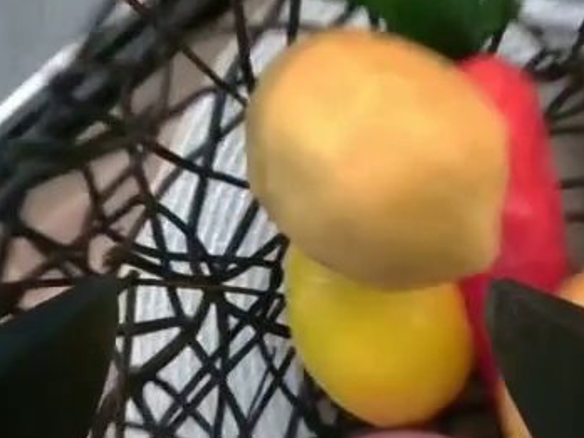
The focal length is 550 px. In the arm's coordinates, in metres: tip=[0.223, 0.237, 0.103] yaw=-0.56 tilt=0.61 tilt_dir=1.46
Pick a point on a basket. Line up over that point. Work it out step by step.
Basket: at (219, 427)
Where the gripper would land: (366, 306)
Offset right in the image ≈ -0.064 m
Offset up in the image ≈ -0.049 m
Image right, in the arm's axes = (cos(yaw), sin(yaw)) = (cos(-0.56), sin(-0.56)) = (0.847, -0.531)
Image up, in the arm's axes = (-sin(yaw), cos(yaw)) = (0.531, 0.847)
Move = offset right × image right + offset up × image up = -0.064 × (0.847, -0.531) + (-0.049) × (0.531, 0.847) = (-0.080, -0.008) m
Goal = tip + move = (0.223, 0.237) + (-0.080, -0.008) = (0.143, 0.229) m
Distance to move = √((-0.080)² + (-0.008)²) = 0.080 m
Lined up before moving (within 0.02 m)? 0.080 ≥ 0.02, so no
